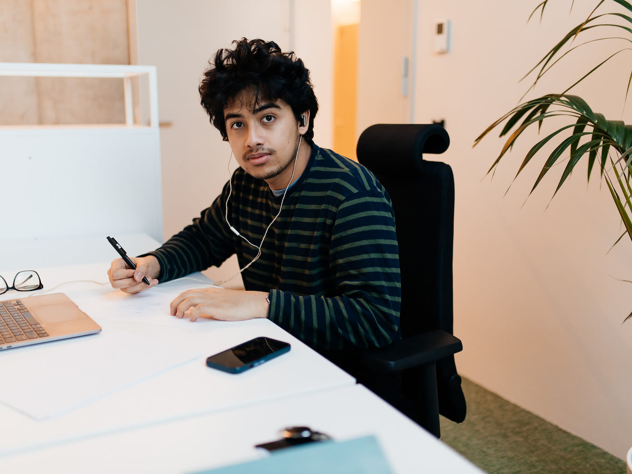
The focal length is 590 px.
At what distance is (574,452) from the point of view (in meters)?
1.99

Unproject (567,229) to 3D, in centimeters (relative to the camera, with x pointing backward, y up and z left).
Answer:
(-203, 2, -86)

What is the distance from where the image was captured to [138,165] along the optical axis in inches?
81.5

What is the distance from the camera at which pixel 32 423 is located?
0.74 metres

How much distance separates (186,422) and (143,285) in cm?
67

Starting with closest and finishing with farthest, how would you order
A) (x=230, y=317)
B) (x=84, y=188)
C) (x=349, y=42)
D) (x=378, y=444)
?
(x=378, y=444) → (x=230, y=317) → (x=84, y=188) → (x=349, y=42)

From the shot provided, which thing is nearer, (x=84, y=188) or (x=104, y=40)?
(x=84, y=188)

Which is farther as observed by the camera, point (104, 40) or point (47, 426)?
point (104, 40)

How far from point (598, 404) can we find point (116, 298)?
5.27ft

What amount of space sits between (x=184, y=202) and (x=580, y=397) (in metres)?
2.24

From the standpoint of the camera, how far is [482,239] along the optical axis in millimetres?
2413

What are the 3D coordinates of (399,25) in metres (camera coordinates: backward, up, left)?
(-2.77, 0.99, -0.39)

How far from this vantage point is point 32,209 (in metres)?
1.92

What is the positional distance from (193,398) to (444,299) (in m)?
0.65

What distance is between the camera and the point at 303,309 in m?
1.15

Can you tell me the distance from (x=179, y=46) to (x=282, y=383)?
2.74m

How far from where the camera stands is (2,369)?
0.91m

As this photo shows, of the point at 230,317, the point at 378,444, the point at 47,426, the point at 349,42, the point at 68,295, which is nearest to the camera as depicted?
the point at 378,444

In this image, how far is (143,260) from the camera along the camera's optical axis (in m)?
1.42

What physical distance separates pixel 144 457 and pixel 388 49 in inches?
101

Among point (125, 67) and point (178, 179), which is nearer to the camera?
point (125, 67)

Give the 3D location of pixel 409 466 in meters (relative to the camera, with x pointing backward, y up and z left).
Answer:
(-0.65, -0.25, -0.10)

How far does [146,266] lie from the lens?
1.40 m
